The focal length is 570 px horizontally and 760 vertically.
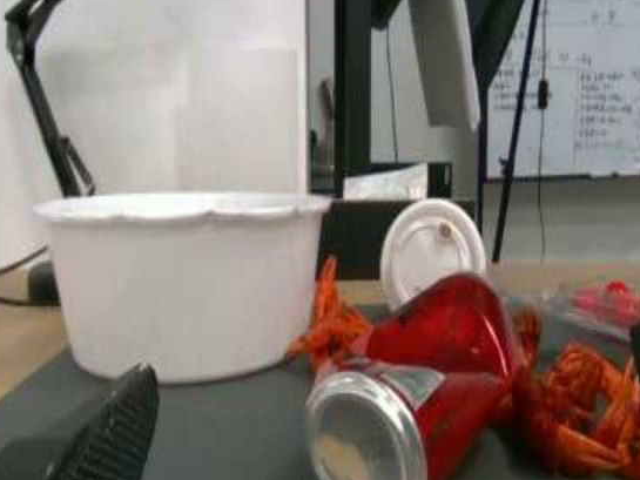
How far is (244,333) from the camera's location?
1.248 feet

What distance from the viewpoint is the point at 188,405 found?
0.34 m

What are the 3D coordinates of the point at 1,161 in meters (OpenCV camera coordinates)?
(-0.433, -0.079, 0.803)

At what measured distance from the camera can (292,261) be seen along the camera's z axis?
1.317 ft

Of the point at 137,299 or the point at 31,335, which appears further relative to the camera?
the point at 31,335

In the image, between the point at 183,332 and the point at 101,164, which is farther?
the point at 101,164

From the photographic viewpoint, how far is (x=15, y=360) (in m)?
0.43

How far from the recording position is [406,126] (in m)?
2.85

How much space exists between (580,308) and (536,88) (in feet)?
7.68

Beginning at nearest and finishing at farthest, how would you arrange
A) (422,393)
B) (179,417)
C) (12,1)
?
(422,393) < (179,417) < (12,1)

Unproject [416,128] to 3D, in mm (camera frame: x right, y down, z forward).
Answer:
(478, -405, 2846)

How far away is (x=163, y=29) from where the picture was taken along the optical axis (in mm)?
807

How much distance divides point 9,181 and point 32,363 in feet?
1.48

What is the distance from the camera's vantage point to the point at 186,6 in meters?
0.81

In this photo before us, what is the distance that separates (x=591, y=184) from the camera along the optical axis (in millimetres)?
2800

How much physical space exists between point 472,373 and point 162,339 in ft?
0.69

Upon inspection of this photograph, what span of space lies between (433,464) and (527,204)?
2.80 m

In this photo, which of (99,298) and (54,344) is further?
(54,344)

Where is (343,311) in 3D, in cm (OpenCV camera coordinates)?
(1.9, 4.2, 43.8)

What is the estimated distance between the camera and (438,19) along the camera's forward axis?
1395 millimetres

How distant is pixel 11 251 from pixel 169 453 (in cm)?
63.3

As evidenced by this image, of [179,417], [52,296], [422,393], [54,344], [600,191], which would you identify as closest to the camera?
[422,393]

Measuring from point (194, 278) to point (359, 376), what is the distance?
0.18 m
